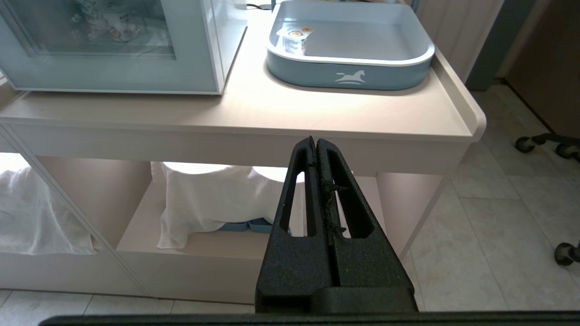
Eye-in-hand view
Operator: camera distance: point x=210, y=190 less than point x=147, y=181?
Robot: Yes
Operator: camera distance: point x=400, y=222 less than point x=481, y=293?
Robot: Yes
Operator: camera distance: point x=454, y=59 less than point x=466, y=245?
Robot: Yes
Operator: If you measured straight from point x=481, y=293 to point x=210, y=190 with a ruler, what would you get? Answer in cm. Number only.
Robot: 118.0
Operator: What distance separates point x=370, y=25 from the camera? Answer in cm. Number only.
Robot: 77.8
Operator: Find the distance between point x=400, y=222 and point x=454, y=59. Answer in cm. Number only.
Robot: 70.1
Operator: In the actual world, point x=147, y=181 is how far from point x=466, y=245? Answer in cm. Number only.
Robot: 136.5
